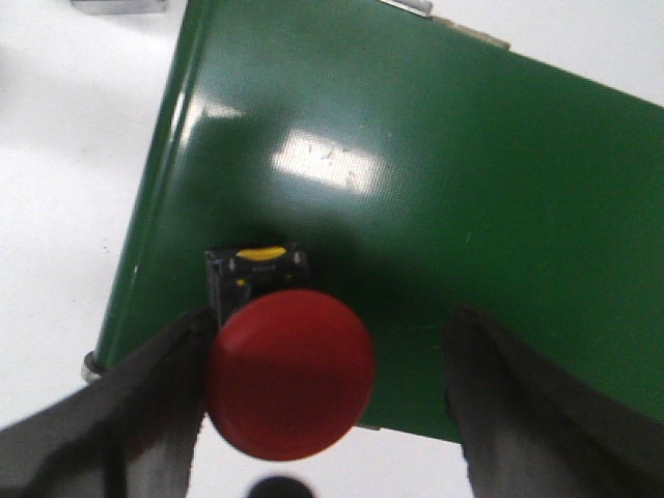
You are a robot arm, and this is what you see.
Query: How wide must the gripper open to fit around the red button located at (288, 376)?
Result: Around 4.0 centimetres
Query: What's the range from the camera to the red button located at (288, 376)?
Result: Around 11.4 centimetres
